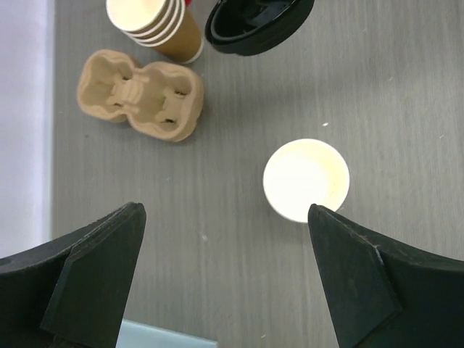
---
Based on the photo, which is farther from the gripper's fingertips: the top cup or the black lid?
the top cup
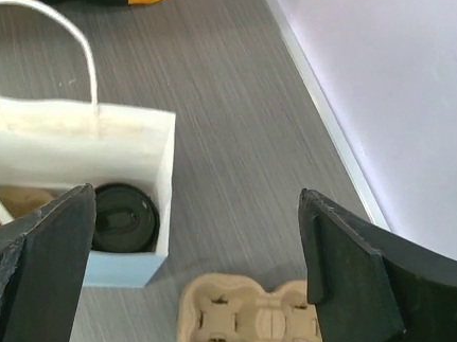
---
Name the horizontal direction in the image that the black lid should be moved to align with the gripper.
right
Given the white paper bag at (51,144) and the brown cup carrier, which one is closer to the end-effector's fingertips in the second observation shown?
the white paper bag
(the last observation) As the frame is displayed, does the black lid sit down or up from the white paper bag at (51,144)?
down
